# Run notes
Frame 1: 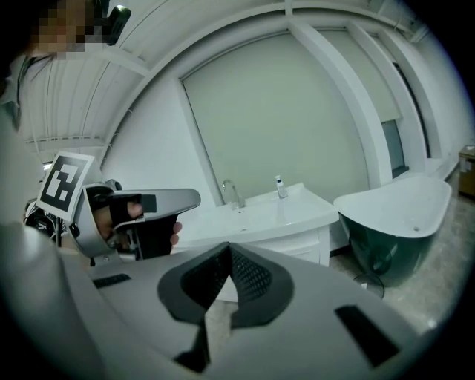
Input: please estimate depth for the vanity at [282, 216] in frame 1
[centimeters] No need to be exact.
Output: 47 cm.
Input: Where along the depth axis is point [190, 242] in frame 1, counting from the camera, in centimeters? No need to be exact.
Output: 53 cm.
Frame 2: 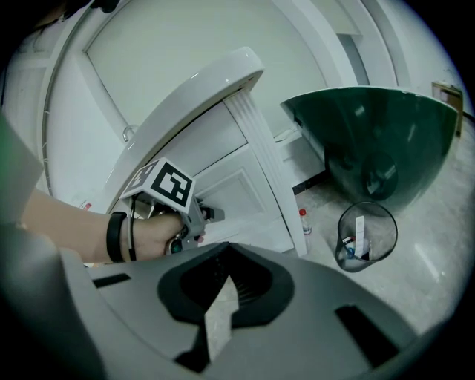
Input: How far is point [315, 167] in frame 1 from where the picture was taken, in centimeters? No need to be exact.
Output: 83 cm.
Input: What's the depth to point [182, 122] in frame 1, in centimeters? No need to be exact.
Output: 93 cm.
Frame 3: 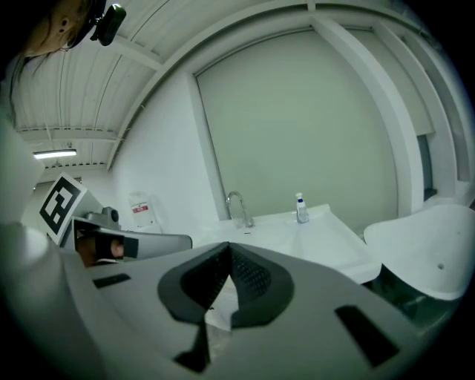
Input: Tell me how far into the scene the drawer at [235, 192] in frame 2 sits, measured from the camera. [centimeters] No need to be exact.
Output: 26 cm.
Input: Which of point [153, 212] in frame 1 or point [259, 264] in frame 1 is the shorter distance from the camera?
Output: Point [259, 264] in frame 1.
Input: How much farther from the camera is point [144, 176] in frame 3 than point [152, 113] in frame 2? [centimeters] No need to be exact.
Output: 109 cm.
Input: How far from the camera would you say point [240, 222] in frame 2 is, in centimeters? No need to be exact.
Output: 32 cm.
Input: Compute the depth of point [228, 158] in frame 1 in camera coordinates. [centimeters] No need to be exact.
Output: 103 cm.
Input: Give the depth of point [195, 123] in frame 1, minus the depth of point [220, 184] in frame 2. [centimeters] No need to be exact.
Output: 80 cm.
